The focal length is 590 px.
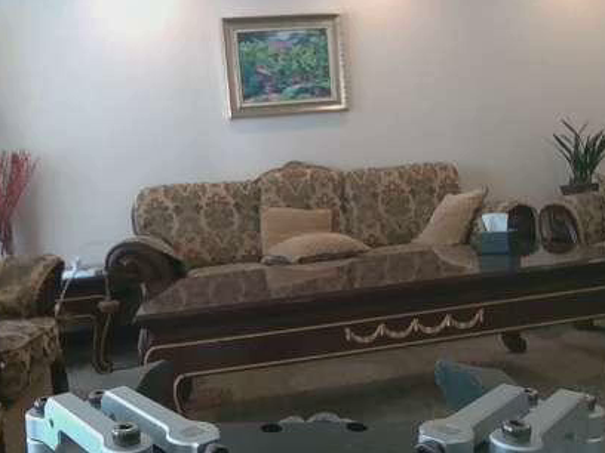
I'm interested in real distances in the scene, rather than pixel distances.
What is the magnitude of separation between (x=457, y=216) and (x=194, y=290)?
1845 millimetres

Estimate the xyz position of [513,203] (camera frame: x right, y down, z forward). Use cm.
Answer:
(112.8, -12.1, 319.3)

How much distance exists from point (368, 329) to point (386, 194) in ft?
6.53

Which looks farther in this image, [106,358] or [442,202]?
[442,202]

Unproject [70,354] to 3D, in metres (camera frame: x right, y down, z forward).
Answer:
(-1.377, 0.762, 3.370)

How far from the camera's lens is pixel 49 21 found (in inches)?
142.08

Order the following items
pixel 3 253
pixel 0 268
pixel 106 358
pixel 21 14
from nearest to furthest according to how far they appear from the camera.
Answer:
pixel 0 268 < pixel 106 358 < pixel 3 253 < pixel 21 14

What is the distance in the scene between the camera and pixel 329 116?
396.8 cm

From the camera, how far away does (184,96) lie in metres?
3.78

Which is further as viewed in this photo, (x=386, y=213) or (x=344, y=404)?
(x=386, y=213)

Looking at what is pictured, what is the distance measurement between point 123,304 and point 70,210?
100.4cm

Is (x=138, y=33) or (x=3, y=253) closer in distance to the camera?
(x=3, y=253)

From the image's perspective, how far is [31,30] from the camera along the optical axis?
3.59 m

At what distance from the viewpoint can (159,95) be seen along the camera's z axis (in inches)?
147.51

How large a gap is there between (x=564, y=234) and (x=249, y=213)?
173.7 cm

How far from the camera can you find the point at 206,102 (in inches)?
149.88

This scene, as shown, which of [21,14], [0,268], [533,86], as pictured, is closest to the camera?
[0,268]

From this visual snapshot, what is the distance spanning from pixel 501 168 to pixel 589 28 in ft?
4.00

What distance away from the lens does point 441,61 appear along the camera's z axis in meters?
4.11

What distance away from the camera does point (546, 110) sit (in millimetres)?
4267

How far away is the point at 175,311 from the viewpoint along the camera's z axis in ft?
5.43

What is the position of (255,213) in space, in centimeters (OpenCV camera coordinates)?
(-28.9, -7.5, 356.1)

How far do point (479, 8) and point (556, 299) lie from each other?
113.32 inches
